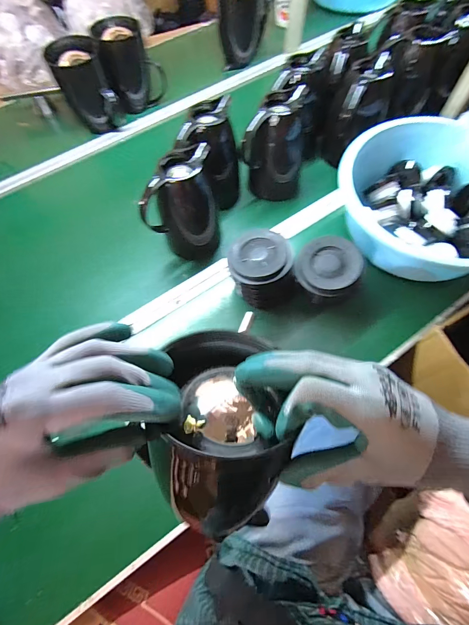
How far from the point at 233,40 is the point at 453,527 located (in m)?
1.254

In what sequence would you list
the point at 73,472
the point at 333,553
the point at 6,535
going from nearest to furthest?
the point at 73,472, the point at 333,553, the point at 6,535

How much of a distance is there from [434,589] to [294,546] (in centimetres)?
17.9

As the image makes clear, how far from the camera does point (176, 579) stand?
20.03 inches

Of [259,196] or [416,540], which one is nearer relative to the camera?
[416,540]

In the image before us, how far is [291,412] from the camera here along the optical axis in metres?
0.212

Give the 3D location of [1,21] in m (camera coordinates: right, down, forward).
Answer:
(-0.968, -1.209, 1.304)

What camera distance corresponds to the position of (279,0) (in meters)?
1.055

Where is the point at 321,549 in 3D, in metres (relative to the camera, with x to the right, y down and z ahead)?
(0.110, 0.302, 0.400)

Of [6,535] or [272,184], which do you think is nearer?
[6,535]

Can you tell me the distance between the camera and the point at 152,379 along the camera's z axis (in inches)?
8.73

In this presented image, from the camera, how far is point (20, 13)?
1.317 meters

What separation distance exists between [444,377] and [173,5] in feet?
6.665

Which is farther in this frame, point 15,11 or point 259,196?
point 15,11

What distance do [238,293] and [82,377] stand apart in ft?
1.612

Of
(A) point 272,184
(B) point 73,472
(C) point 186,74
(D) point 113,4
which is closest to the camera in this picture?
(B) point 73,472

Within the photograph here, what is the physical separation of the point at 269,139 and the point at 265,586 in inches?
29.91

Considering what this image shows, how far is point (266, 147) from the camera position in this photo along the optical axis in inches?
26.61

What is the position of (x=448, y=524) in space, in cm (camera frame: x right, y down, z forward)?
(28.2, 27.9, 41.3)

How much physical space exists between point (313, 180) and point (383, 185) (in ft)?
0.539

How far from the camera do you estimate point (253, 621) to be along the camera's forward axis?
0.358m

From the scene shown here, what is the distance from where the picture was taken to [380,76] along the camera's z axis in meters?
0.651

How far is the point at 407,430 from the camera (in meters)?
0.200
